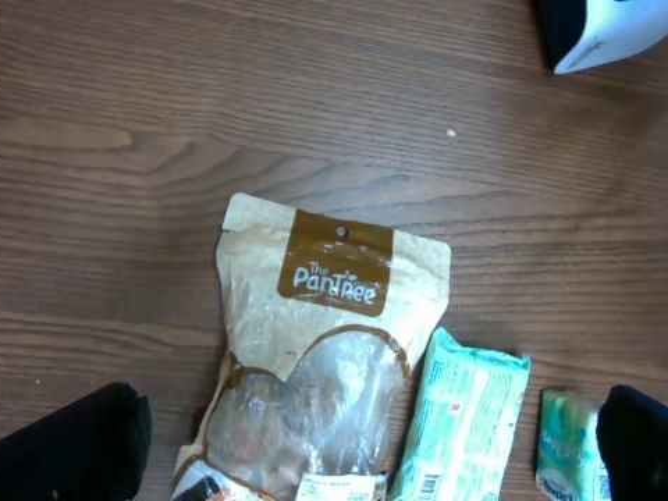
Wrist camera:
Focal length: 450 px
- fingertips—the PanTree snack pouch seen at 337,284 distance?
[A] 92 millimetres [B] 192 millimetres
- [B] 192 millimetres
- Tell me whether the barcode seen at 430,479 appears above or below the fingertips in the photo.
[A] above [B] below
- [B] below
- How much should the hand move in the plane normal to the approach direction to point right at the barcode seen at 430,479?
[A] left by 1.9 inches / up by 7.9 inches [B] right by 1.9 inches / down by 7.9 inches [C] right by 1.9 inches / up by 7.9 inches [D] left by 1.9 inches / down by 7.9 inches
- [B] right by 1.9 inches / down by 7.9 inches
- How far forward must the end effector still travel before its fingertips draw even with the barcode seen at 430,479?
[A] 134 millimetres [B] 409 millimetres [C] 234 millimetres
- [A] 134 millimetres
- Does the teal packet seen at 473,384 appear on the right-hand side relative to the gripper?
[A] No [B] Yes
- [B] Yes
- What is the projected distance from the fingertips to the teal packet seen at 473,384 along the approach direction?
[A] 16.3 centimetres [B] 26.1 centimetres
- [A] 16.3 centimetres
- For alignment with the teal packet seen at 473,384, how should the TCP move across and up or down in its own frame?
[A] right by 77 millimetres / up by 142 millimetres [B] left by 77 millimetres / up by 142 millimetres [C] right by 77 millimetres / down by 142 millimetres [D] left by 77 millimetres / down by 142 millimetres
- [C] right by 77 millimetres / down by 142 millimetres
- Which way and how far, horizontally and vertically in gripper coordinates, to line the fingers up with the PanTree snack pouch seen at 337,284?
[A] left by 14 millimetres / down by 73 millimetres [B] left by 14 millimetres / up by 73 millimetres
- [A] left by 14 millimetres / down by 73 millimetres
